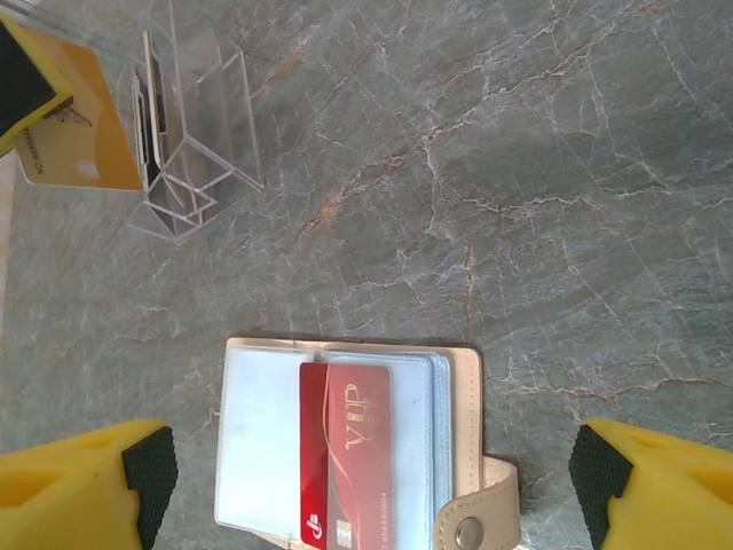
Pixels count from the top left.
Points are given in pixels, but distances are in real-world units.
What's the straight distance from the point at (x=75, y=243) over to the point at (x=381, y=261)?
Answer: roughly 14.5 inches
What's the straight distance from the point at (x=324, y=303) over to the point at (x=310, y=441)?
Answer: roughly 2.7 inches
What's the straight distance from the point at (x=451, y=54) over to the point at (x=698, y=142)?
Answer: roughly 4.1 inches
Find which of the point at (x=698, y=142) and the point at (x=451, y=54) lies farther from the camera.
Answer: the point at (x=451, y=54)
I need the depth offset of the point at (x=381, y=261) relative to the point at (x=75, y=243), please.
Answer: roughly -8.7 inches
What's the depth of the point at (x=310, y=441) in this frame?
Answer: roughly 8.5 inches
